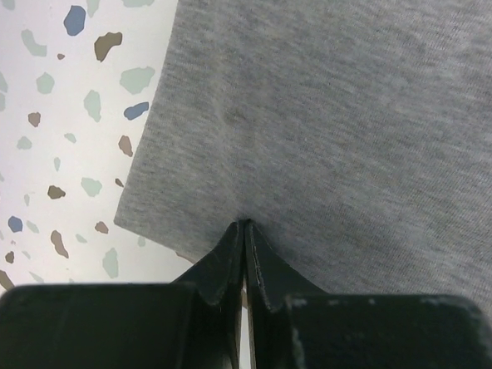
how far left-right is the grey cloth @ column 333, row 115 relative to the hand
Answer in inches. Number only. Use signs: + is right.

1.4

